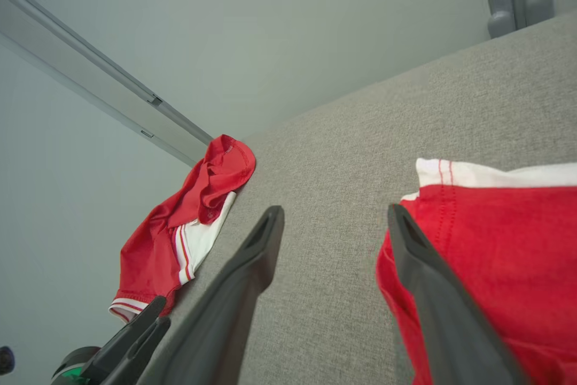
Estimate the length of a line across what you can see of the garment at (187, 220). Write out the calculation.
True span ≈ 29.4 cm
Endpoints: (119, 317), (242, 143)
Span in the image = √((242 - 119)² + (317 - 143)²) = 213 px
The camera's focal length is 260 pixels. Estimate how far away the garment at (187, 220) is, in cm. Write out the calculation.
Depth = focal length · true span / span in the image = 260 · 29.4 / 213 = 35.9 cm
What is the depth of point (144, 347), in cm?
15.5
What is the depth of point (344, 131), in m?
0.28
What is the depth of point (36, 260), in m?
0.58
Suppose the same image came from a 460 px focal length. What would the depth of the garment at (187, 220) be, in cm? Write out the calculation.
Depth = focal length · true span / span in the image = 460 · 29.4 / 213 = 63.5 cm
